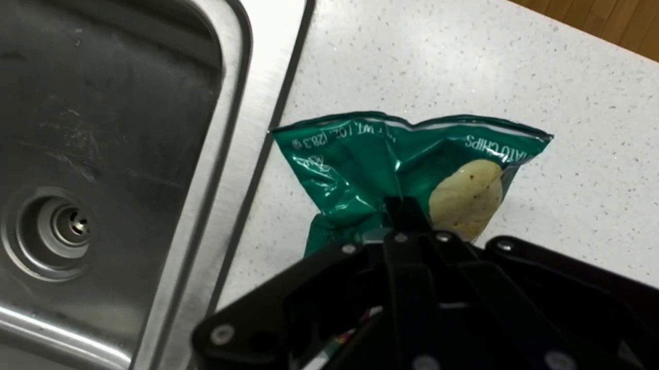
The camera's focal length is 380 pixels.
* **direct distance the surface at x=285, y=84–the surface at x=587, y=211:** 9.9 inches
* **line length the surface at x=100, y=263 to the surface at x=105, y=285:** 1.1 inches
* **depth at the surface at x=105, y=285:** 17.8 inches
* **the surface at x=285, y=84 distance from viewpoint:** 11.0 inches
